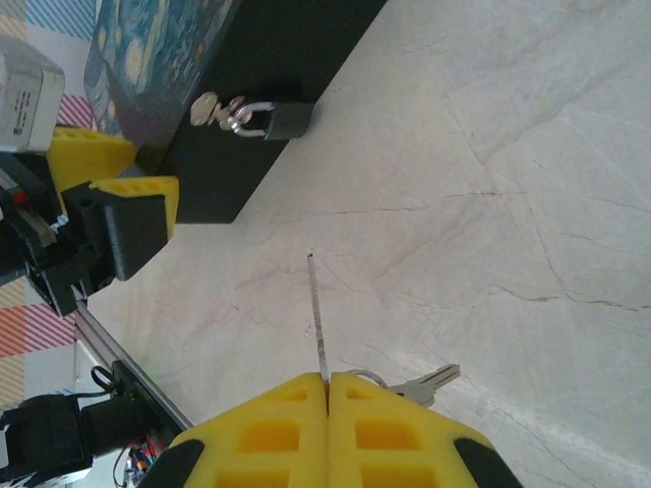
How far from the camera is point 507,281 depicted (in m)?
0.191

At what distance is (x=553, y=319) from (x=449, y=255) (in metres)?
0.057

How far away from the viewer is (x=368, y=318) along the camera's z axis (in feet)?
0.823

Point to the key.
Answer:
(318, 314)

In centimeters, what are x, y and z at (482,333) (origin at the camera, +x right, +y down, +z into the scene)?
(8.2, 4.5, 20.1)

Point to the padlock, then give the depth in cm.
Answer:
[277, 120], 25.2 cm

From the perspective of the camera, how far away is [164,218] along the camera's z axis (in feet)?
0.789

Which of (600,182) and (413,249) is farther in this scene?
(413,249)

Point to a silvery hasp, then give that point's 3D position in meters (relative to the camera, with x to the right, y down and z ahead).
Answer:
(215,109), at (-0.062, -0.080, 0.234)

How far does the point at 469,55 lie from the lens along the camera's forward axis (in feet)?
0.655

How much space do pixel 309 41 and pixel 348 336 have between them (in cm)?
18.2

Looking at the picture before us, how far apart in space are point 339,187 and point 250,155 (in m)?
0.072

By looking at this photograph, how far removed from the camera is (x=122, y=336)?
55.4 cm

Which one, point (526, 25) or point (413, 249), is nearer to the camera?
point (526, 25)

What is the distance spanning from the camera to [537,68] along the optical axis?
178mm

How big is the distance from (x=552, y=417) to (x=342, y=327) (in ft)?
0.420

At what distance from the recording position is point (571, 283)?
0.172m

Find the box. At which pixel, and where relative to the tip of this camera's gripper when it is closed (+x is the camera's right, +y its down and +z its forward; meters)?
(290, 46), offset (-0.019, -0.149, 0.134)

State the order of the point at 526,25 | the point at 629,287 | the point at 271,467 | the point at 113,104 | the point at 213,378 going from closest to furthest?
1. the point at 271,467
2. the point at 629,287
3. the point at 526,25
4. the point at 113,104
5. the point at 213,378

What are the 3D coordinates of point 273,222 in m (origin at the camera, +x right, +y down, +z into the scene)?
(-0.037, -0.018, 0.313)

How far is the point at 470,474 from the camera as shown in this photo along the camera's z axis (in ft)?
0.179
